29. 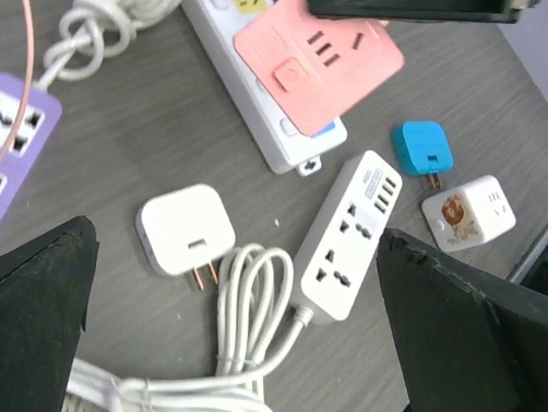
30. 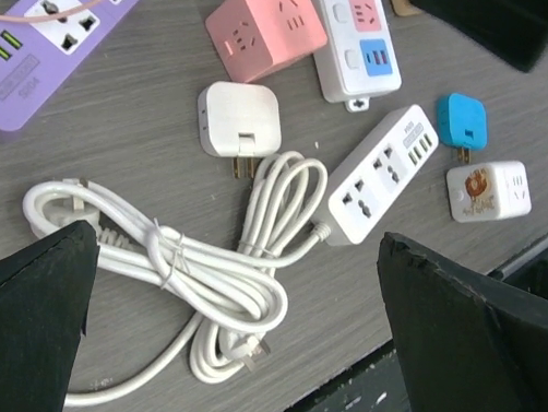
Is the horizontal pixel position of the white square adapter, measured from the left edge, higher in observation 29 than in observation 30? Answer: No
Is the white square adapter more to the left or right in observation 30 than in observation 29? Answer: Right
